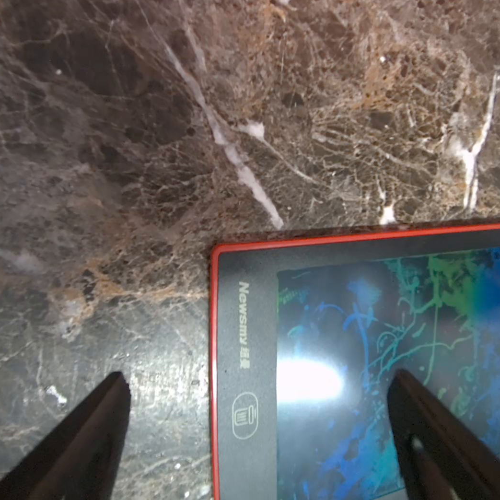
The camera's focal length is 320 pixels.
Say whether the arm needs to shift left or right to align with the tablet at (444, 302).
Right
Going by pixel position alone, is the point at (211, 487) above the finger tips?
No
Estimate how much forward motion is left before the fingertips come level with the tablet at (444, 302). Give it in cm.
~6.9 cm
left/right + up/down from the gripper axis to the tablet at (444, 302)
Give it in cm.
Right 9.9 cm, then down 3.1 cm
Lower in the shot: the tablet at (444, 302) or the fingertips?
The fingertips
